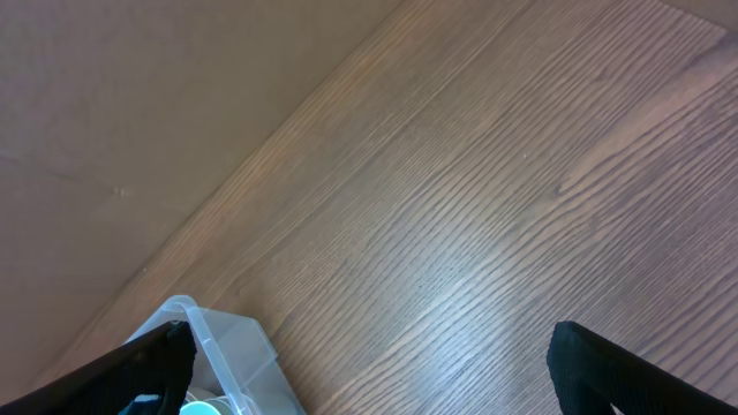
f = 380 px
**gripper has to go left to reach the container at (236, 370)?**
yes

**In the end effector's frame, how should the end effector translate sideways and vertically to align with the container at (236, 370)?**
left by 13.5 centimeters, down by 24.4 centimeters

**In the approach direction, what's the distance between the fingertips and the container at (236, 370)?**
roughly 20.7 centimeters

